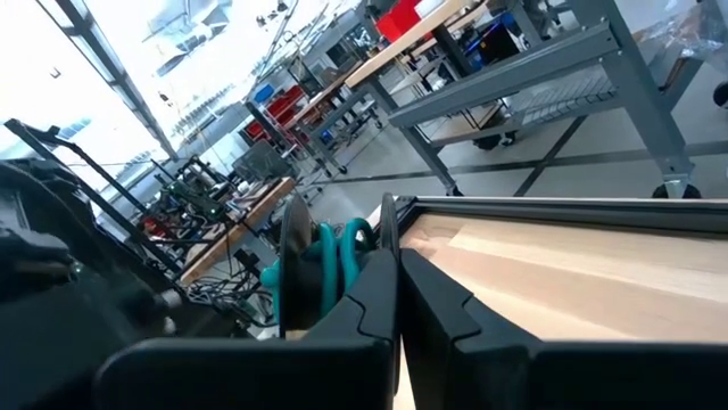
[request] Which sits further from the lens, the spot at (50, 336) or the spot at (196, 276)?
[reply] The spot at (196, 276).
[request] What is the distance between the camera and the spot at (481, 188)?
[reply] About 2.21 meters.
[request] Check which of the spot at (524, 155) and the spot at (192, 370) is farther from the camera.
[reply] The spot at (524, 155).
